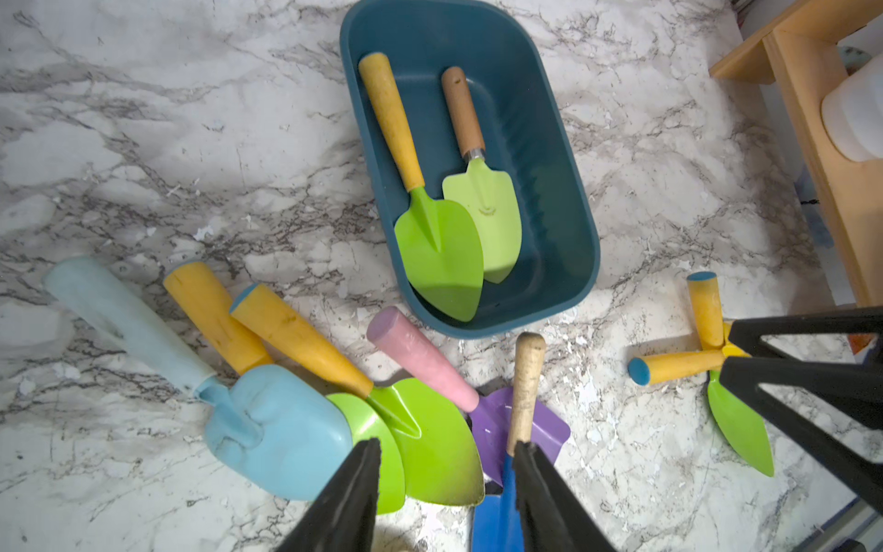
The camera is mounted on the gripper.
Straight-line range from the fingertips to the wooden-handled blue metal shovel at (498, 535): 0.200 m.
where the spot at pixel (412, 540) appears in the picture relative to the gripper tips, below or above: Below.
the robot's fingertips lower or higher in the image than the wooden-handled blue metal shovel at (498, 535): Higher.
